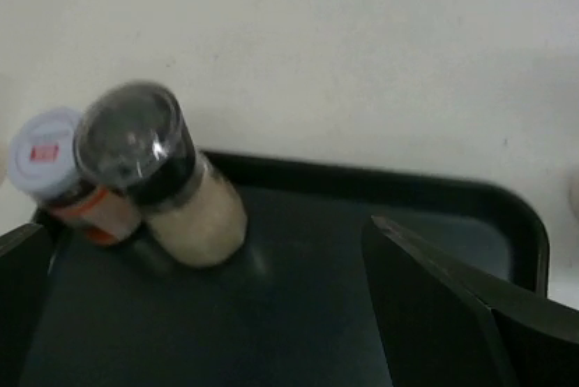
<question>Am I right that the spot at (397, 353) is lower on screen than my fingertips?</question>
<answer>yes</answer>
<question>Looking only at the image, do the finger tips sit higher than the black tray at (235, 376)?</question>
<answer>yes</answer>
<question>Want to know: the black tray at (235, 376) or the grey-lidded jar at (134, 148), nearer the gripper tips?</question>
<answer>grey-lidded jar</answer>
